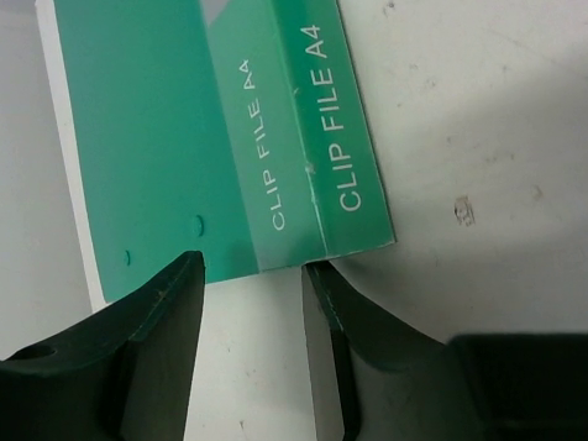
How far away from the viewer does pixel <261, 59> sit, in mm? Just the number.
133

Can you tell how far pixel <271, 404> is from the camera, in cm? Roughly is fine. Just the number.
19

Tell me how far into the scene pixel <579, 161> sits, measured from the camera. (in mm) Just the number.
95

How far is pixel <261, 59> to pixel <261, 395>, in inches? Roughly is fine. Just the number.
5

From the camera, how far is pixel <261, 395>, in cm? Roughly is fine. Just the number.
19

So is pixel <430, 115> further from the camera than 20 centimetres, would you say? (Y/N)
N

